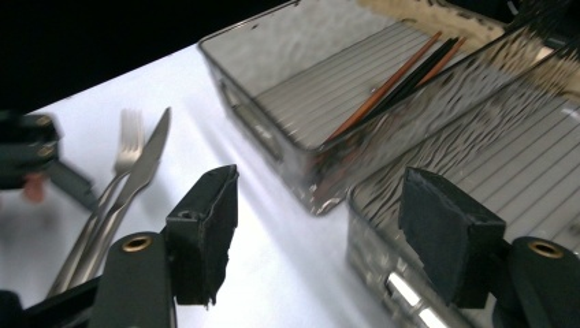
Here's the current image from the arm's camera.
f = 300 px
Prompt: I want to know how far the point at 386,295 is from the camera.
Response: Roughly 15.6 cm.

Prompt: Assess if the fork at 127,145 is at a larger distance from the camera than the point at 560,172.
Response: Yes.

Prompt: What is the distance between the camera and the point at 56,257?
Response: Roughly 22.2 cm.

Prompt: How far is it from the fork at 127,145 over to the chopsticks at 398,75?
Response: Roughly 26.6 cm.

Prompt: How much farther into the scene does the point at 51,81 lie than the chopsticks at 398,75?
Response: Roughly 10.2 cm.

